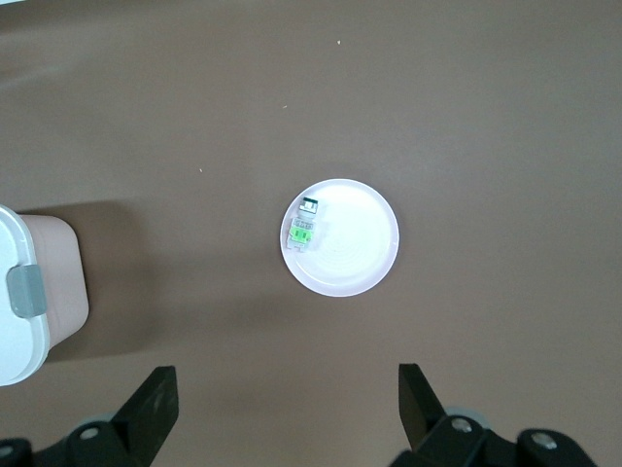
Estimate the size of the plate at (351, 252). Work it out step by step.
Physical span: about 18.5 cm
Edge pixels: (280, 237), (398, 237)
Span in pixels = 398 - 280 = 118 px
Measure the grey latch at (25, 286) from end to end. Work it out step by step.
Physical span: about 6.5 cm
Edge pixels: (21, 265), (31, 317)
Span in pixels = sqrt((31 - 21)^2 + (317 - 265)^2) = 53 px
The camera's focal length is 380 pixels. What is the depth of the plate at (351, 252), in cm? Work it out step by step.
Distance = focal length * physical span / span in pixels = 380 * 18.5 / 118 = 59.6 cm
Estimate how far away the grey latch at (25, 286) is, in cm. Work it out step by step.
Distance = focal length * physical span / span in pixels = 380 * 6.5 / 53 = 46.6 cm
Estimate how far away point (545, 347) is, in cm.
60.9
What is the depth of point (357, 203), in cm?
59.8
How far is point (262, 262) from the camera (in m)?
0.612
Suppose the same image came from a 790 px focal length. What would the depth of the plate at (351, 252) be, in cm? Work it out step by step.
Distance = focal length * physical span / span in pixels = 790 * 18.5 / 118 = 123.9 cm
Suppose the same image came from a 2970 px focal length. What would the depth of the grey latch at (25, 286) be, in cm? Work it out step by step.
Distance = focal length * physical span / span in pixels = 2970 * 6.5 / 53 = 364.2 cm
